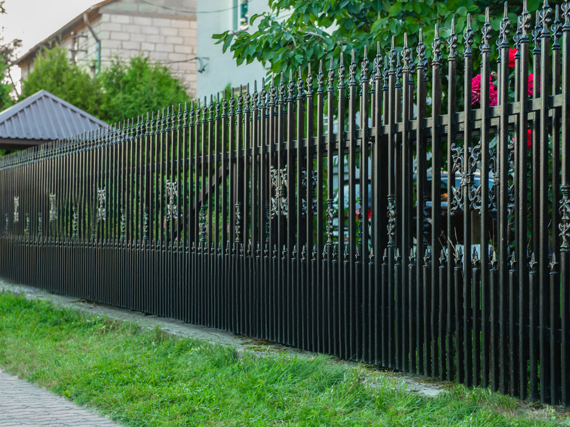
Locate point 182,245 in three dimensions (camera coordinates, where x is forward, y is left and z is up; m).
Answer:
(7.64, 1.08, -0.33)

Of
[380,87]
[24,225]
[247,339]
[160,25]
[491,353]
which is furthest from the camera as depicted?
[160,25]

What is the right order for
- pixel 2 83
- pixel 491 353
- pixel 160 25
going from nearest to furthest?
1. pixel 491 353
2. pixel 2 83
3. pixel 160 25

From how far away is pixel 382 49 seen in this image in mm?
6955

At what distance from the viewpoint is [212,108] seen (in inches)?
284

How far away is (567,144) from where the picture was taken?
398 centimetres

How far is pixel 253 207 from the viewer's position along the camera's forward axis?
21.7 ft

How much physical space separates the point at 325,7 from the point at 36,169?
19.7ft

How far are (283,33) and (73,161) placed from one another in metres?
4.13

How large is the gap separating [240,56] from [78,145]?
3.26m

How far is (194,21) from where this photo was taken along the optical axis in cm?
2632

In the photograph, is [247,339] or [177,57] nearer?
[247,339]

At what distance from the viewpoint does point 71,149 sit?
1017 cm

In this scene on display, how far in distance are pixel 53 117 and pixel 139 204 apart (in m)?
5.91

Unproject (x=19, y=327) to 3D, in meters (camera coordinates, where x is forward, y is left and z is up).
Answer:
(8.21, 3.00, -1.29)

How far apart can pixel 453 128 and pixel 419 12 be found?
257 centimetres

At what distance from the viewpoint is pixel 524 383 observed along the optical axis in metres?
4.21

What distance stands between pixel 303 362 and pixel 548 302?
1.90 meters

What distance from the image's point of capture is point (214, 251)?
7.15 metres

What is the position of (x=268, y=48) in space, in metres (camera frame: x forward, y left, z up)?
(7.58, 0.17, 1.73)

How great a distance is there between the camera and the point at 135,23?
25.4 meters

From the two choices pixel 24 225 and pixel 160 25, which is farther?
pixel 160 25

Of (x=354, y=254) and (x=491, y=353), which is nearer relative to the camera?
(x=491, y=353)
